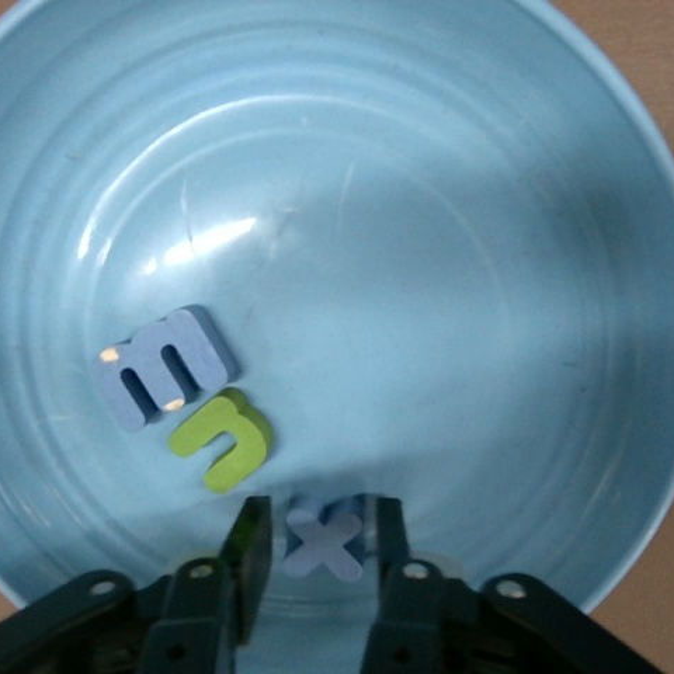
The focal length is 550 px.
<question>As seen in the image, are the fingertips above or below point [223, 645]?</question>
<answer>above</answer>
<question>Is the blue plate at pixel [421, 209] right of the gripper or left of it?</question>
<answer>right</answer>
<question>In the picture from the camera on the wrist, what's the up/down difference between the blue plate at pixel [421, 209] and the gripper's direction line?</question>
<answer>up by 9.9 cm</answer>
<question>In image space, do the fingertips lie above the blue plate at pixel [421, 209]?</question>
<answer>no</answer>
